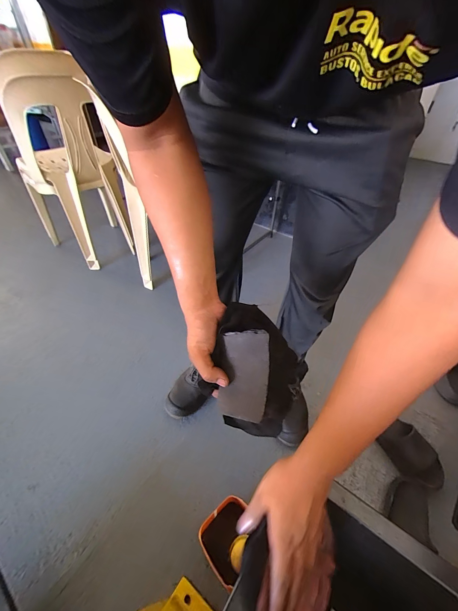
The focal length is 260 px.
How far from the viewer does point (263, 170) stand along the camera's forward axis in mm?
466

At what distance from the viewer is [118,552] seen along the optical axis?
0.607 metres

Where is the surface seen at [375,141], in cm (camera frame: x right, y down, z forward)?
(21.5, -24.2, 38.4)

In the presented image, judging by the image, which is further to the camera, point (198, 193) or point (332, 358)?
point (332, 358)

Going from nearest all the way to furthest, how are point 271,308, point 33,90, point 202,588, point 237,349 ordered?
point 237,349 < point 202,588 < point 33,90 < point 271,308

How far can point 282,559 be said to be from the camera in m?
0.302

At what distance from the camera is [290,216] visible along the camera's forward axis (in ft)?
5.058

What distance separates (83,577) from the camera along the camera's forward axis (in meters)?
0.577

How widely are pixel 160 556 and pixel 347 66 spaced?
35.69 inches

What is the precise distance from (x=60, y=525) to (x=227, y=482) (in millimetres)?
417

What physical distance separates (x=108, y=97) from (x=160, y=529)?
0.842m

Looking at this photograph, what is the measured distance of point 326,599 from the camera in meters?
0.342

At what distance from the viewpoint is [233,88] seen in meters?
0.430

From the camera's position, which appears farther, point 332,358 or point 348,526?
point 332,358

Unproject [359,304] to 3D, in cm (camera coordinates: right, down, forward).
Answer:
(48.6, -0.6, 96.9)

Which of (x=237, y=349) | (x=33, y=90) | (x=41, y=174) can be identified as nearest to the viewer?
(x=237, y=349)

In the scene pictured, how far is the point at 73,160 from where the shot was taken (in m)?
1.044

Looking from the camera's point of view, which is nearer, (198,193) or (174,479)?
(198,193)

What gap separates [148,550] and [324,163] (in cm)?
88.9

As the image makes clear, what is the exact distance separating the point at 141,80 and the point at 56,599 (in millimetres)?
937

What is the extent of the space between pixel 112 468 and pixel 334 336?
83.3 cm

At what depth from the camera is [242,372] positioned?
1.161 feet

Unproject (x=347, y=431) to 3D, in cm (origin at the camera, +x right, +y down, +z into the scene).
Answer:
(12.6, 13.4, 27.9)
